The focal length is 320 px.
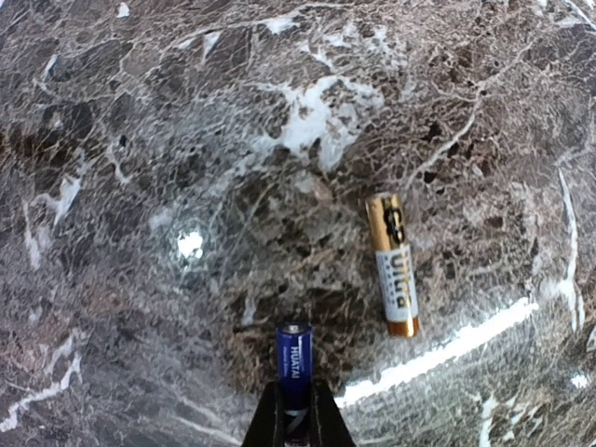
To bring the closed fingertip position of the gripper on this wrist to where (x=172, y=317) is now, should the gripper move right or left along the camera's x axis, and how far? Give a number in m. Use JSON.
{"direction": "left", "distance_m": 0.042}

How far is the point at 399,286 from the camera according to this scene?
0.086 m

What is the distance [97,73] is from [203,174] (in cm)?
5.8

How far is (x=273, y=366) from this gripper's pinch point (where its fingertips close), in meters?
0.013

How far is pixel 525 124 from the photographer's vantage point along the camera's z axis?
0.289 feet

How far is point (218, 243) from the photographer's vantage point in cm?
9.6

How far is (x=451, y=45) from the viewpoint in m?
0.087

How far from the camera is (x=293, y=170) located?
0.093 metres

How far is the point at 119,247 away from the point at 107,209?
1.4 cm

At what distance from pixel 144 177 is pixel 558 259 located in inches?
6.01

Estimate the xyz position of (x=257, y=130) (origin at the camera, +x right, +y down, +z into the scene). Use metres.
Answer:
(-0.010, -0.028, 0.092)

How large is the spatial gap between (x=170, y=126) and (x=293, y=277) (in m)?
0.061

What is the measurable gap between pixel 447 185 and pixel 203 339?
9.4 centimetres

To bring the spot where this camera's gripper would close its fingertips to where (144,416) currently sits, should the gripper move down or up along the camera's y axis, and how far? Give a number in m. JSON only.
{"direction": "down", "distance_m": 0.024}

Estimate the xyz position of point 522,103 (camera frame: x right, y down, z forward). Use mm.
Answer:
(83, -43, 87)

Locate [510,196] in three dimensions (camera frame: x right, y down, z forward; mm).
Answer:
(75, -10, 91)

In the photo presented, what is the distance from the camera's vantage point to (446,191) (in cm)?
9.2

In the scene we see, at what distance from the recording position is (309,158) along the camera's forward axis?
0.303 ft

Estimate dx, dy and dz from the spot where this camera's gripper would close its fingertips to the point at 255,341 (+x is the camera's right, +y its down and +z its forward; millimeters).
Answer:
(-14, -16, 6)

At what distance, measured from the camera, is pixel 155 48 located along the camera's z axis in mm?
90

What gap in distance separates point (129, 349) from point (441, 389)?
4.58 inches

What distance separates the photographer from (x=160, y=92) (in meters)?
0.092
